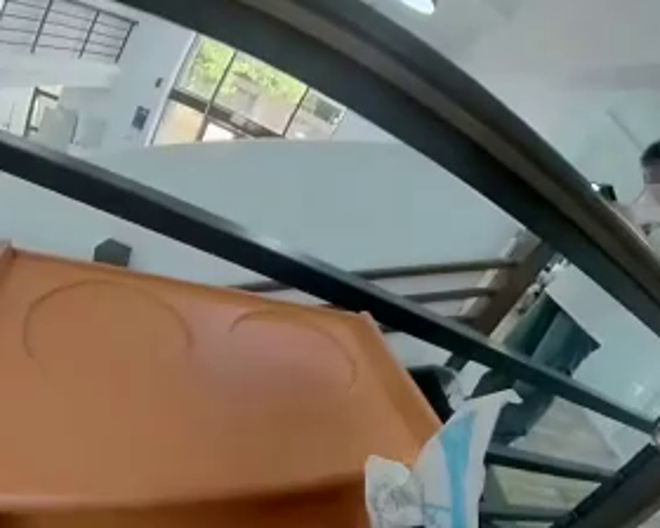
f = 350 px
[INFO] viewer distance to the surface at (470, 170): 0.303 m.
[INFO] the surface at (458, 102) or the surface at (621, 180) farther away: The surface at (621, 180).
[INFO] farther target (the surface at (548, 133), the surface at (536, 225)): The surface at (548, 133).
